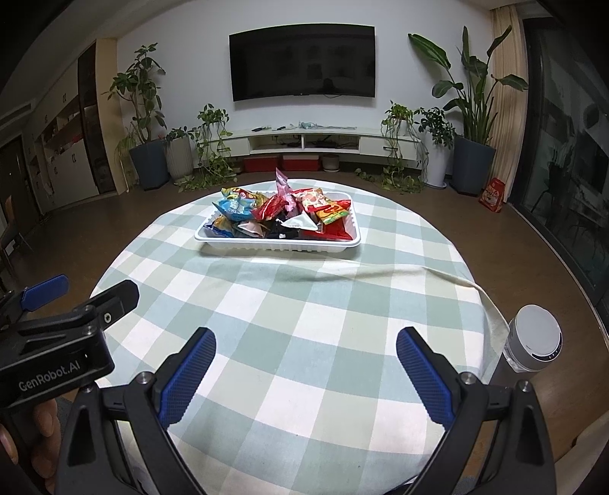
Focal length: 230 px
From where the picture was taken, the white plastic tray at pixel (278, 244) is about 35.3 centimeters away.
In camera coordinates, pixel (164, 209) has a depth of 165.9 centimeters.
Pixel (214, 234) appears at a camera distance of 38.8 centimeters.
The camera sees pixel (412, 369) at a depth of 8.7 centimeters.
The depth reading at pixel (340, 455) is 15.1 centimeters.
